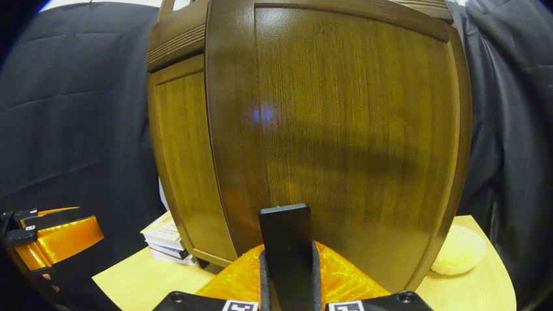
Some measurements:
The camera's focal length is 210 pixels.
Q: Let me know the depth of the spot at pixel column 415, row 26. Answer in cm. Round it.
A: 10 centimetres
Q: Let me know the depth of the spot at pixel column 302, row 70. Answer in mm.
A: 129 millimetres
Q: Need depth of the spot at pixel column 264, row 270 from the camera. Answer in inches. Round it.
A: 4 inches
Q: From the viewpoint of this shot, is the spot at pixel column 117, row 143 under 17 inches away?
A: No
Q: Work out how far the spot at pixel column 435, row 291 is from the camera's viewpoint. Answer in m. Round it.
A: 0.29 metres
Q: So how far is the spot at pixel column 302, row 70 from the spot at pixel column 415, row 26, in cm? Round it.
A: 10 centimetres
